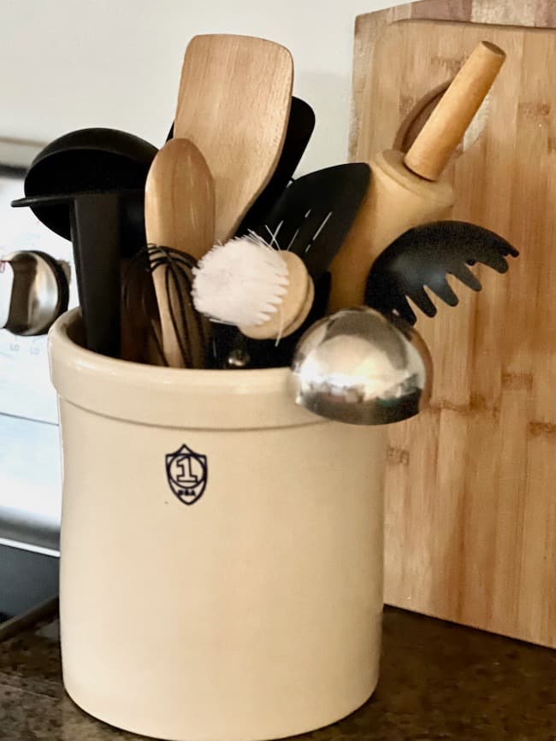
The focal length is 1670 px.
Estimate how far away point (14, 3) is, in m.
1.256
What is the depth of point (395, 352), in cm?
88.4
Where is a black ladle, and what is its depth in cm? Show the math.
Position in the image: (94, 215)
Edge pixels: (87, 130), (104, 354)
Span in pixels = √((104 − 87)² + (354 − 130)²) = 225 px
Physical span ≈ 13.1 cm
Depth = focal length × physical span / span in pixels = 1670 × 13.1 / 225 = 97.2 cm
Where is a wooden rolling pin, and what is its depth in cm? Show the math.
Position in the image: (413, 179)
Edge pixels: (328, 308), (495, 46)
Span in pixels = √((495 − 328)² + (308 − 46)²) = 311 px
Physical span ≈ 17.4 cm
Depth = focal length × physical span / span in pixels = 1670 × 17.4 / 311 = 93.4 cm
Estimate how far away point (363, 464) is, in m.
0.959
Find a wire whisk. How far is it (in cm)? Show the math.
Position in the image: (174, 302)
Edge pixels: (147, 244), (184, 367)
Span in pixels = √((184 − 147)² + (367 − 244)²) = 128 px
Physical span ≈ 7.3 cm
Depth = focal length × physical span / span in pixels = 1670 × 7.3 / 128 = 95.2 cm
